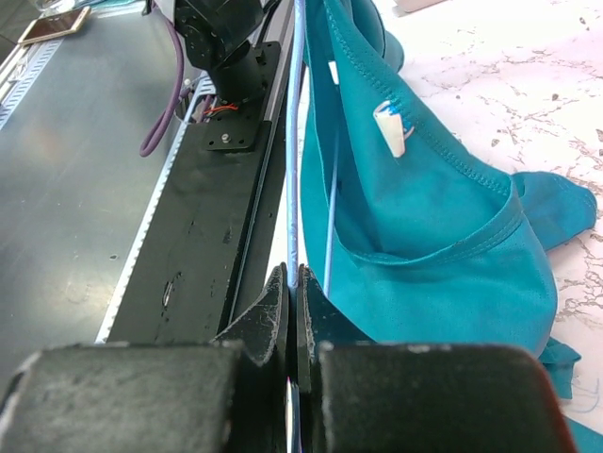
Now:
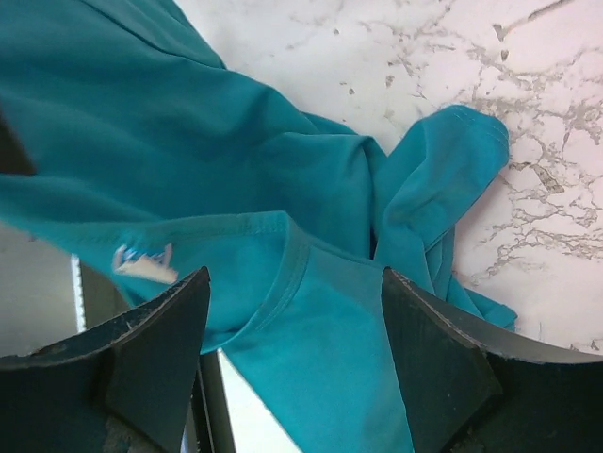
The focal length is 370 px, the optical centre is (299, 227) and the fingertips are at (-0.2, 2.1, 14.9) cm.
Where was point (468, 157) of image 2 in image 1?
[560, 210]
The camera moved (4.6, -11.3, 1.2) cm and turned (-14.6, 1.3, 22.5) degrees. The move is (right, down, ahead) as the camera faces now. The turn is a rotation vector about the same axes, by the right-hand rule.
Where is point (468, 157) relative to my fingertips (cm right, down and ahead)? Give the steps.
Same point in image 1: (560, 210)
Lens distortion: small
Corrected for the turn = (560, 210) rotated by (14.6, -1.3, -22.5) degrees = (522, 9)
Parallax in y = 9 - 157 = -148 px
Pixels from centre = 9 - 227 = -218 px
Depth = (focal length * move down - pixels from centre * move ahead) / parallax = (370 * (-11.3) - (-218) * 1.2) / (-148) = (-4181 - (-261.6)) / (-148) = -3919.4 / (-148) = 26.5 cm
Right of the camera = (x - centre x) * depth / focal length = (468 - 299) * 26.5 / 370 = 12.1 cm
Down from the camera = (y - centre y) * depth / focal length = (157 - 227) * 26.5 / 370 = -5.0 cm
Offset = (right, down, depth) - fingertips = (12.1, -5.0, 26.5) - (-0.2, 2.1, 14.9) = (12.3, -7.1, 11.6) cm
Between the fingers? no
